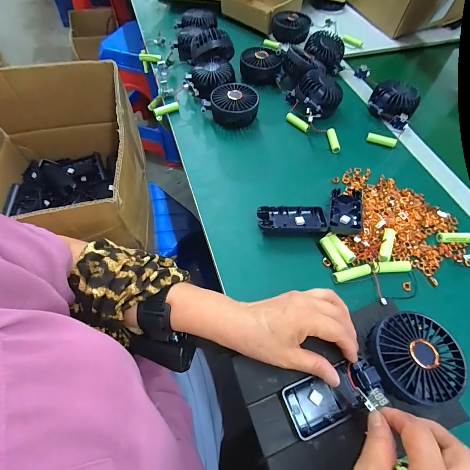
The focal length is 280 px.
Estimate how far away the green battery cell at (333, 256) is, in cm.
37.9
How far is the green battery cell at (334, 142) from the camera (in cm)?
50.3
